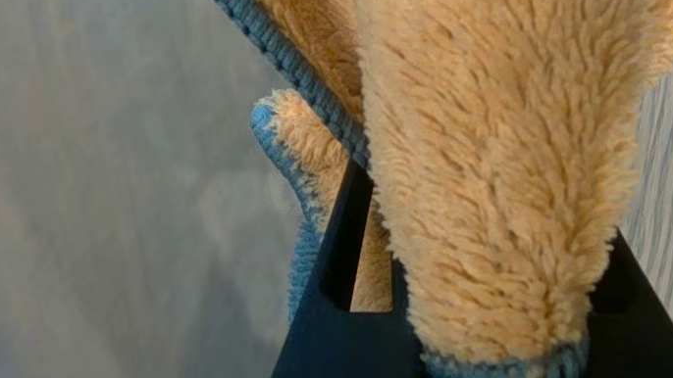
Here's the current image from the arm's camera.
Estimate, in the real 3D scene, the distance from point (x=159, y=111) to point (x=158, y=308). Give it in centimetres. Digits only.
12.0
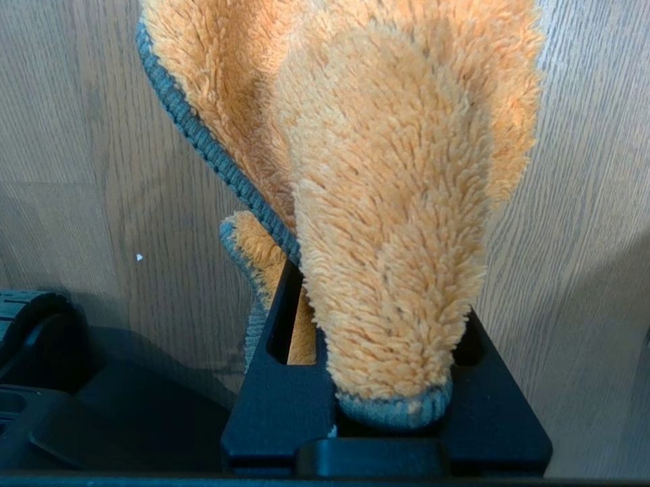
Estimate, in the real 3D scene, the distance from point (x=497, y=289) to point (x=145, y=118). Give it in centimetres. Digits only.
40.9
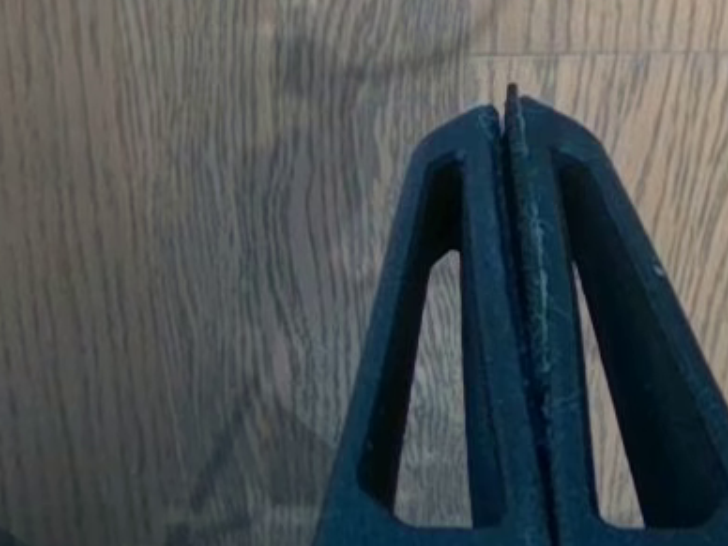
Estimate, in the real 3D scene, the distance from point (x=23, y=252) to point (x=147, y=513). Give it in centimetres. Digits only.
13.2
